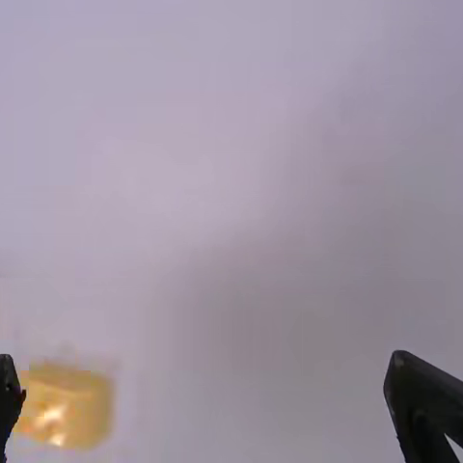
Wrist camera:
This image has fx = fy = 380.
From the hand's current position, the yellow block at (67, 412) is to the left.
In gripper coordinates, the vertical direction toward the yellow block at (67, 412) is down.
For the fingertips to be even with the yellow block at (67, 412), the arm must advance 2.7 inches.
